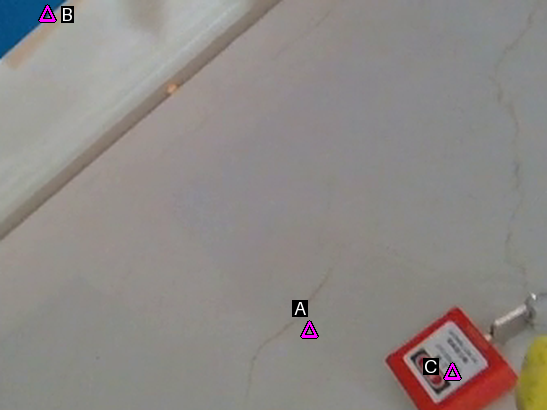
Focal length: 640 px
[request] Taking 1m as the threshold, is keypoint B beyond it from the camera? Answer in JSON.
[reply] {"estimate": false}
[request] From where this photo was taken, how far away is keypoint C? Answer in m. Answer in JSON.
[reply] {"estimate_m": 0.318}
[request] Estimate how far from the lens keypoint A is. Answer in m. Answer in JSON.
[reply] {"estimate_m": 0.391}
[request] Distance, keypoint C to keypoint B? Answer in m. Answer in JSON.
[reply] {"estimate_m": 0.434}
